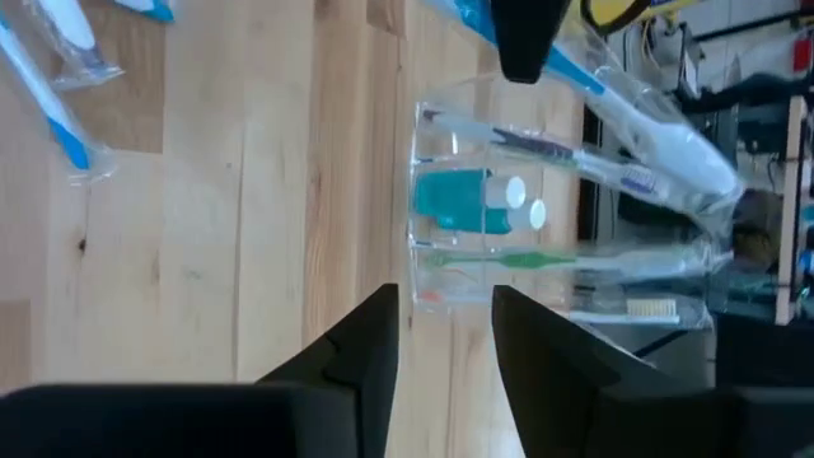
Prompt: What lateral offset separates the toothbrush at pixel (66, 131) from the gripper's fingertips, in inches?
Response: 6.5 left

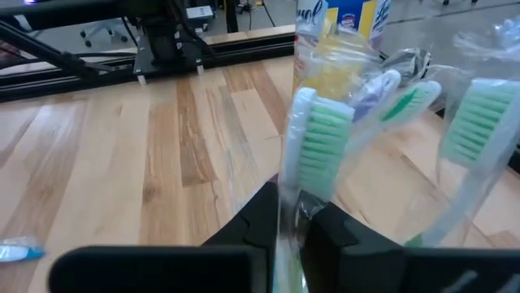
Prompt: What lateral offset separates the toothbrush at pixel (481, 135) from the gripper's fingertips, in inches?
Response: 2.4 right

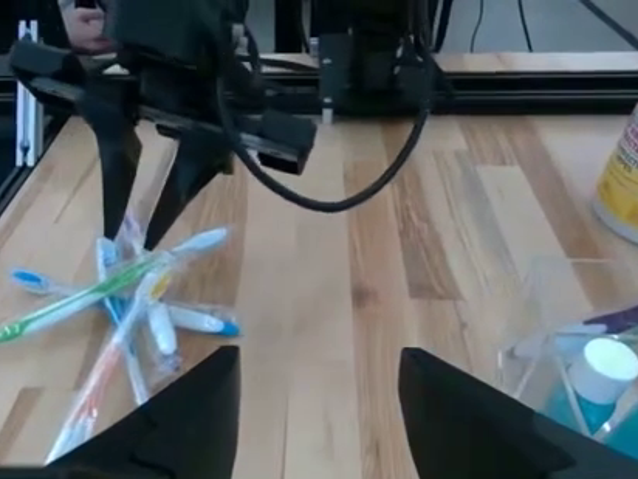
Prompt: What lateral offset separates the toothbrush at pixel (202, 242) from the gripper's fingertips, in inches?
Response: 2.6 left

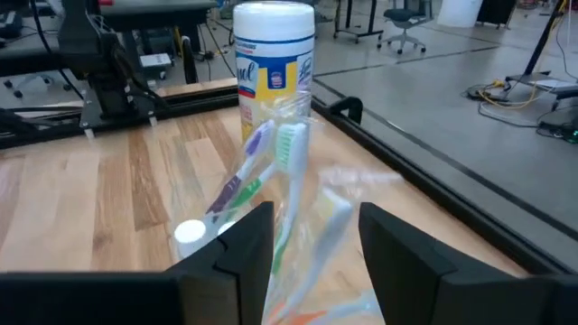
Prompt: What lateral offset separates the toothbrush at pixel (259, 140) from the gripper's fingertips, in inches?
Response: 1.2 left

